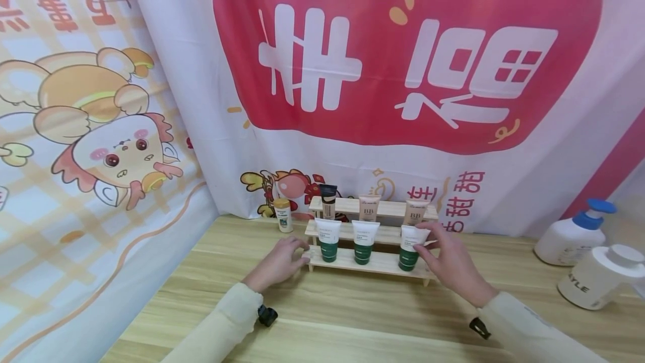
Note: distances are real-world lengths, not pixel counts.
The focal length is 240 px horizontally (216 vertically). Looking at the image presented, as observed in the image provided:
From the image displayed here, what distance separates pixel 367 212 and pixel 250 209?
0.378 m

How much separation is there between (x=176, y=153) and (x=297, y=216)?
0.354 m

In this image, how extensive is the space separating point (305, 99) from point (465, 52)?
299 millimetres

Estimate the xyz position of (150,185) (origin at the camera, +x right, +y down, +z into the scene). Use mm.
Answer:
(-373, 10, 511)

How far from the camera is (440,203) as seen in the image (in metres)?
0.634

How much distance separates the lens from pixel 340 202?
1.956 ft

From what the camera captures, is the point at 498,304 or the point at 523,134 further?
the point at 523,134

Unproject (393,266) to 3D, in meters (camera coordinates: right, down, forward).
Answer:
(0.146, 0.210, 0.535)

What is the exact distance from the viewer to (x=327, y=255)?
0.527 meters

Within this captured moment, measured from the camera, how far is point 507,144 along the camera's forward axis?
1.684ft

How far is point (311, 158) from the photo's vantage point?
2.000ft

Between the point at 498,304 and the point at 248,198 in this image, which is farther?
the point at 248,198

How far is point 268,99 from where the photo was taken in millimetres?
527

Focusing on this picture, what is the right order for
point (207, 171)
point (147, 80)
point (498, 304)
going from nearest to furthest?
point (498, 304), point (147, 80), point (207, 171)

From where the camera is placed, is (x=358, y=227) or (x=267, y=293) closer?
(x=358, y=227)

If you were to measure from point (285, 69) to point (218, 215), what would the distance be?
51.5 centimetres

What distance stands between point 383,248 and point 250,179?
1.351 ft

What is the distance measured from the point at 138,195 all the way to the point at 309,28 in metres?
0.488

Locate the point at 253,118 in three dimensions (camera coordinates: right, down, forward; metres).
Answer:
(-0.169, -0.161, 0.556)

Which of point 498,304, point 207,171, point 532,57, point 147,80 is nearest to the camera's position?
point 498,304

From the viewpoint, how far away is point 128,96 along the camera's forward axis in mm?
455

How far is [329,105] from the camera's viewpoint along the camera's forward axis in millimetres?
494

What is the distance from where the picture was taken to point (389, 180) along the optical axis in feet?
1.969
